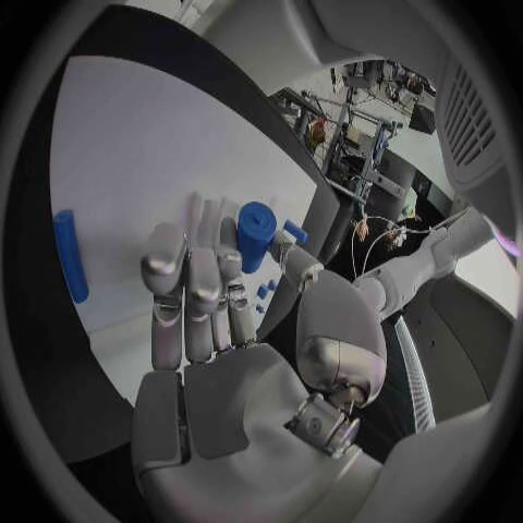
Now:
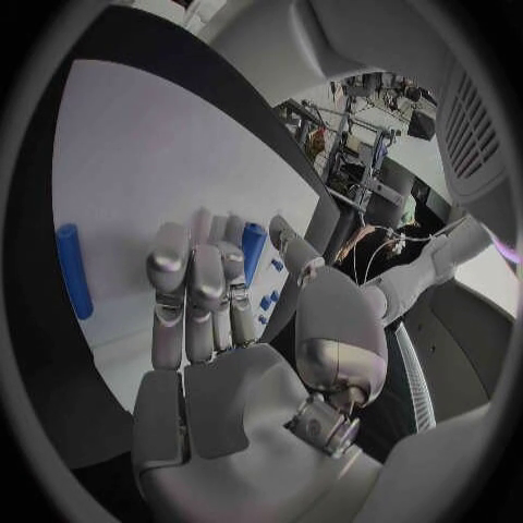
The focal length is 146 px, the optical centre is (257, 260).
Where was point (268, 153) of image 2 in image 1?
[264, 141]
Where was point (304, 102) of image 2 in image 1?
[304, 93]
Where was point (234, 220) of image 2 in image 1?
[230, 209]
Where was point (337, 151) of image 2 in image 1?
[337, 143]
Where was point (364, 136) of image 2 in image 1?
[365, 128]
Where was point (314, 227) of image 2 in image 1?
[313, 217]
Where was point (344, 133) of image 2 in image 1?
[345, 124]
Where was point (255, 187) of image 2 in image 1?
[251, 176]
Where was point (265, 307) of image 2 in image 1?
[262, 296]
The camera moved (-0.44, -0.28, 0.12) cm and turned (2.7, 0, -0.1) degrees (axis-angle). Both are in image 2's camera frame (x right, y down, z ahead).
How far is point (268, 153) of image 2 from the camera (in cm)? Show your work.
Same point in image 1: (264, 141)
Lens distortion: too large to triangulate
Estimated depth ≈ 14.1 cm
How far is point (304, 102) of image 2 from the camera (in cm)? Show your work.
Same point in image 1: (304, 93)
Lens distortion: too large to triangulate
Estimated depth ≈ 91.1 cm
